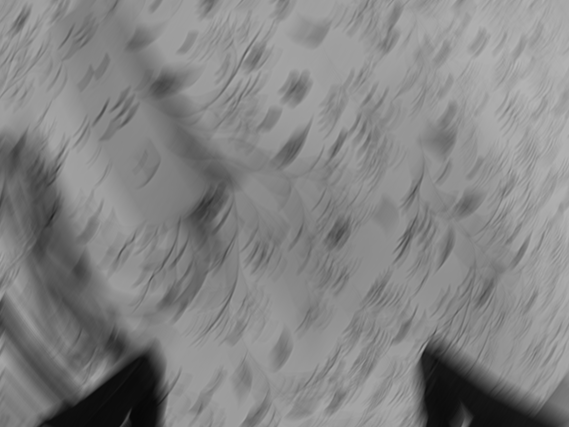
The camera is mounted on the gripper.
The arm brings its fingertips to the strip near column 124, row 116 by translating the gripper 0.10 metres left, 0.07 metres up and 0.10 metres forward.
